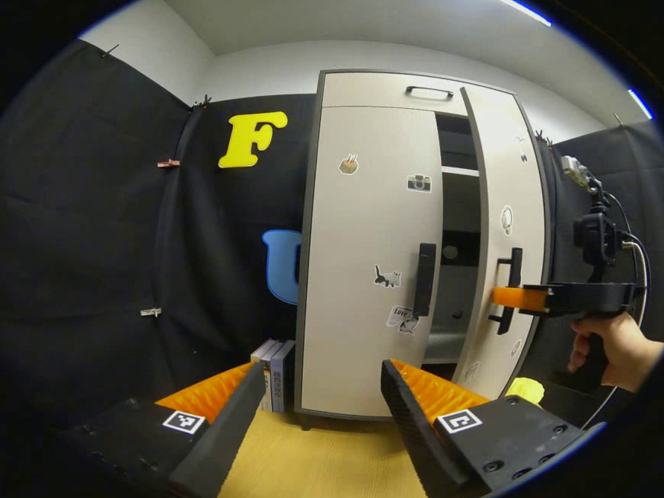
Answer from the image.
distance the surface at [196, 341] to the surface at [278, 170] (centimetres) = 93.8
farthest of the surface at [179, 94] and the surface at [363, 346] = surface at [179, 94]
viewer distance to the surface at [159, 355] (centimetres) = 80.9
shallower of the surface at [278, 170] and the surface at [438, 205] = surface at [438, 205]
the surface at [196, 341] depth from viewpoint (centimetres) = 92.0
